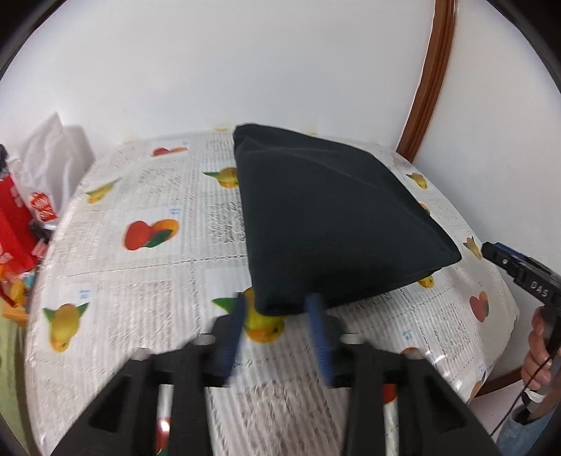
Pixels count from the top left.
> Which object has the greater depth, the spot at pixel (x=291, y=83) or the fruit-print tablecloth near (x=147, y=196)? Reply in plain English.
The spot at pixel (x=291, y=83) is the farther one.
> Which one is closer to the lens, the spot at pixel (x=266, y=355) or the spot at pixel (x=192, y=164), in this image? Reply in plain English.
The spot at pixel (x=266, y=355), by the look of it.
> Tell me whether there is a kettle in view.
No, there is no kettle in view.
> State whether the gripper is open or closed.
It is open.
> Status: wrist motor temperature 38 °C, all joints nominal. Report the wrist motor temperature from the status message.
38 °C
> Camera-to-spot at pixel (x=285, y=126) range? Reply in plain English.
Estimated at 469 millimeters.
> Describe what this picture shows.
A dark piece of fabric lies on a table covered with a fruit-patterned cloth, with blurry gripper fingers in the foreground and part of a hand at the right edge.
